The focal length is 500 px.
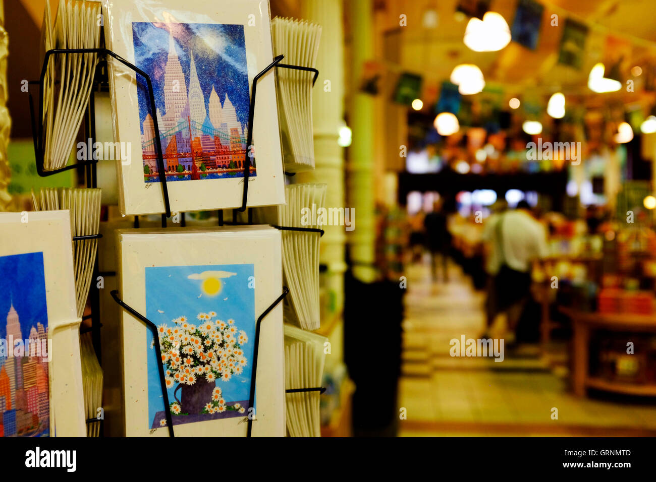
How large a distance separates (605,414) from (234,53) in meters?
3.98

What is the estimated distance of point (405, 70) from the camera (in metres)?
4.88

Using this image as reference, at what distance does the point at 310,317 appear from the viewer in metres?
0.87

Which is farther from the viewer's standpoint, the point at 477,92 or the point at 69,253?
the point at 477,92

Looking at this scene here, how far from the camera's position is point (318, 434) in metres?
0.89

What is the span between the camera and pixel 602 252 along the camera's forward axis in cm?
423

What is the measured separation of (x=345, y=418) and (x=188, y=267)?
1971mm

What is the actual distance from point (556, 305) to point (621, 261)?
5.11 feet

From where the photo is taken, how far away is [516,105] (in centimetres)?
855

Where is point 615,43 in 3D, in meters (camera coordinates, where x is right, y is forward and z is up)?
(2.37, 4.12, 1.62)

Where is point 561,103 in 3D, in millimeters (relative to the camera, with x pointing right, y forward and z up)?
(2673, 5738, 1575)

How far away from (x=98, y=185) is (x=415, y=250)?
13960 millimetres

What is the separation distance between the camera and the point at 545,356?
5.18 meters

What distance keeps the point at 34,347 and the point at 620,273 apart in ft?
14.6

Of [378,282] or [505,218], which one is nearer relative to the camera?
[378,282]

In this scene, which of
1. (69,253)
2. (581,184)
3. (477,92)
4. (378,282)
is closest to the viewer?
(69,253)

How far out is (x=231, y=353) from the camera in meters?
0.76

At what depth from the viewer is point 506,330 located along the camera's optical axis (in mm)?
5992

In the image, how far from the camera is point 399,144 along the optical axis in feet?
34.8

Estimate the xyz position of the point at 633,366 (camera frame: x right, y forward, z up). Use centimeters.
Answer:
(237, 389, -97)

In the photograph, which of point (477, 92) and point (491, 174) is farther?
point (491, 174)

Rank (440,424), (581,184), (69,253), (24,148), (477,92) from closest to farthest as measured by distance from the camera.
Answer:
(69,253), (24,148), (440,424), (477,92), (581,184)

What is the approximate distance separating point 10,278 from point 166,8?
444 mm
